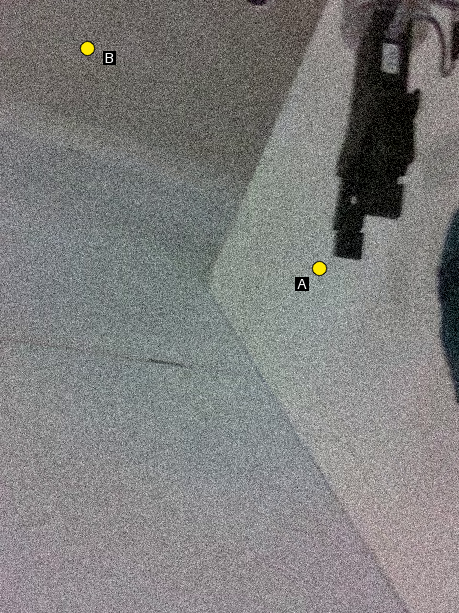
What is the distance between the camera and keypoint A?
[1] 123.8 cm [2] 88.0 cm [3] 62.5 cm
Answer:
3
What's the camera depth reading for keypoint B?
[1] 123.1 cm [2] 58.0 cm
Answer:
1
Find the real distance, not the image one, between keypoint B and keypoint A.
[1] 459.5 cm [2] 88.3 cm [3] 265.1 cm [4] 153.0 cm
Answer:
2
